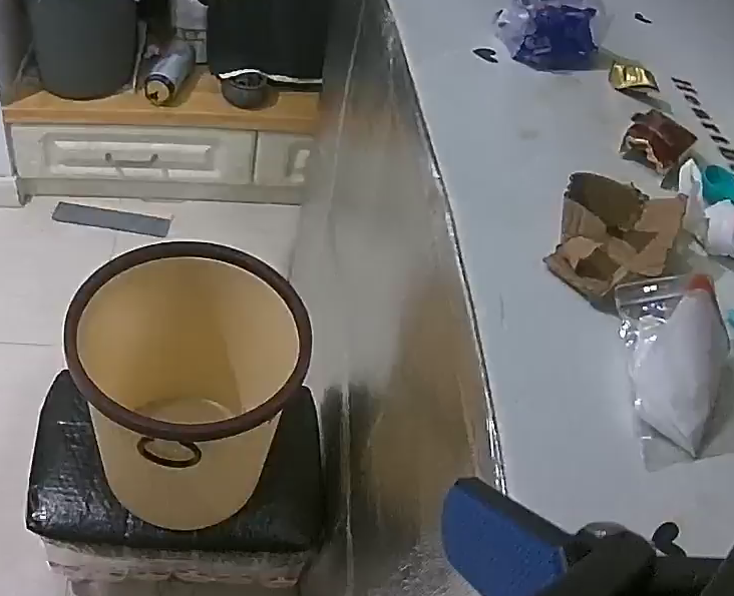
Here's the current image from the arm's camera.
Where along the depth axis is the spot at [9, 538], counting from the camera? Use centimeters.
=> Approximately 101.2 cm.
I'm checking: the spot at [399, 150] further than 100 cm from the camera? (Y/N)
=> N.
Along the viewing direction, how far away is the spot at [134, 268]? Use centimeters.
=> Approximately 77.2 cm.
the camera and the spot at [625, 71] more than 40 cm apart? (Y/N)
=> Y.
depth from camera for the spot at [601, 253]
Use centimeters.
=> Approximately 51.8 cm.
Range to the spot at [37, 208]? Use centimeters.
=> Approximately 147.2 cm.
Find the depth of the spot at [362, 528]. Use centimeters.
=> Approximately 70.5 cm.
